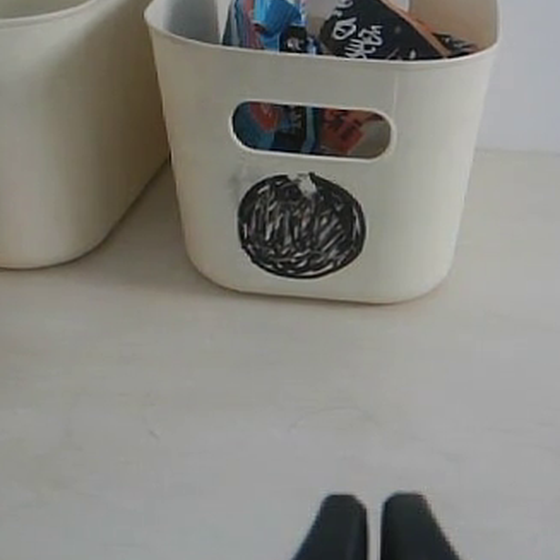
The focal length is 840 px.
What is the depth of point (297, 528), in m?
0.344
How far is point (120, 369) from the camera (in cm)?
42.0
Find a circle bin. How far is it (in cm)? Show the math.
Position in the image: (396, 204)
Edges: (168, 127), (478, 127)
Apparent size = 478 - 168 = 310 px
Actual size ≈ 15.6 cm
Depth = focal length · actual size / apparent size = 840 · 15.6 / 310 = 42.3 cm
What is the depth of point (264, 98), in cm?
39.5
